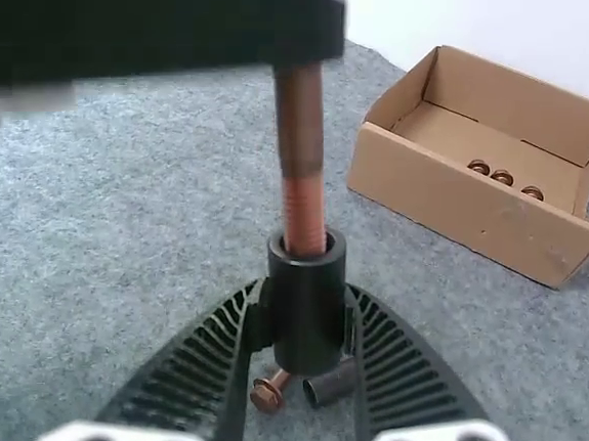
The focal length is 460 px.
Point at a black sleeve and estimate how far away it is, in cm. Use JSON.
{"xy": [306, 306], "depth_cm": 11.5}
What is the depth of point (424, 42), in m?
0.540
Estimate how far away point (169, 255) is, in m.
0.324
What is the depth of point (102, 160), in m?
0.376
